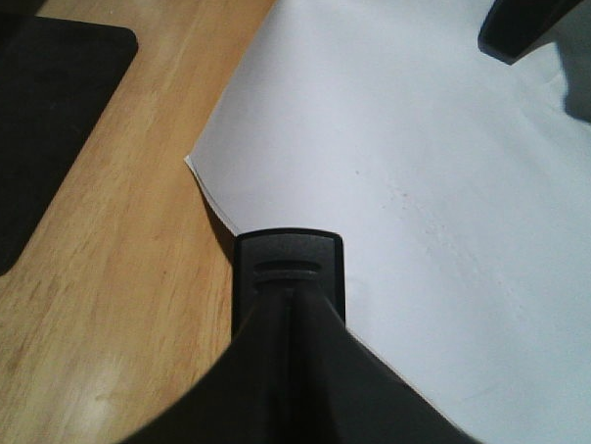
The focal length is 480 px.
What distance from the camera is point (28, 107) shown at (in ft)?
0.97

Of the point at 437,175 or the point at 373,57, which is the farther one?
the point at 373,57

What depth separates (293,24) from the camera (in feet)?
0.94

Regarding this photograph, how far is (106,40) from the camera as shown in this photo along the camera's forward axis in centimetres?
33.6

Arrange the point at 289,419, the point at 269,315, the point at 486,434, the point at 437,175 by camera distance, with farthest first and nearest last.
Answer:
the point at 437,175
the point at 486,434
the point at 269,315
the point at 289,419

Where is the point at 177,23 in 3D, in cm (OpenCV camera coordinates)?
(-8.8, -14.8, 35.2)

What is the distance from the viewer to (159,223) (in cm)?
26.0

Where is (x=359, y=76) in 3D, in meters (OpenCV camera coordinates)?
(0.037, -0.083, 0.272)

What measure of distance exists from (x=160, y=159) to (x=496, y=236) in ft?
0.61

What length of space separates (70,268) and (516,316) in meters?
0.21

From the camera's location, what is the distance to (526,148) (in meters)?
0.26

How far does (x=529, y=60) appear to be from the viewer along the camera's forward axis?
0.26 metres

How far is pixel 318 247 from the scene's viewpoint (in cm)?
12.8

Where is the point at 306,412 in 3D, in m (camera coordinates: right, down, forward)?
(0.002, 0.027, 0.071)

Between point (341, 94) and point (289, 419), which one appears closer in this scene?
point (289, 419)

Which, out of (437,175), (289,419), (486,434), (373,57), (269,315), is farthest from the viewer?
(373,57)

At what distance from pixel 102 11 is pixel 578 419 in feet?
1.27

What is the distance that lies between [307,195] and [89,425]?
0.14 meters

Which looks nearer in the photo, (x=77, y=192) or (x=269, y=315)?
(x=269, y=315)

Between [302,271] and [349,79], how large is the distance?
0.17 m

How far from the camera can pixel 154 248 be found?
25.2cm

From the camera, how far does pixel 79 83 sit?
30.9 cm

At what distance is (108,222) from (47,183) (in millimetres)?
42
